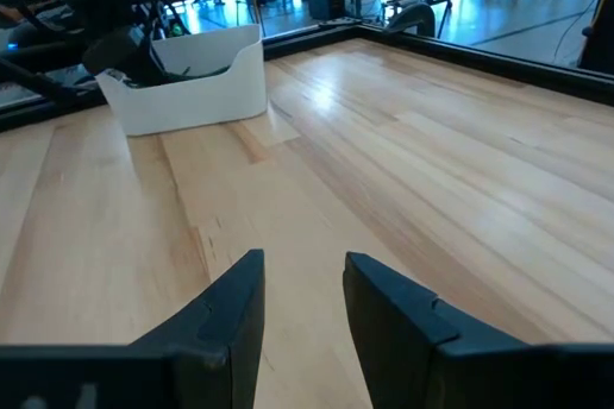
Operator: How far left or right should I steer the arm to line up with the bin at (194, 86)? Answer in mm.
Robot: 97 millimetres left, roughly.
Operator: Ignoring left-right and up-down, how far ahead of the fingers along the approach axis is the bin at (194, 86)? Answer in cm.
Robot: It's 35 centimetres.
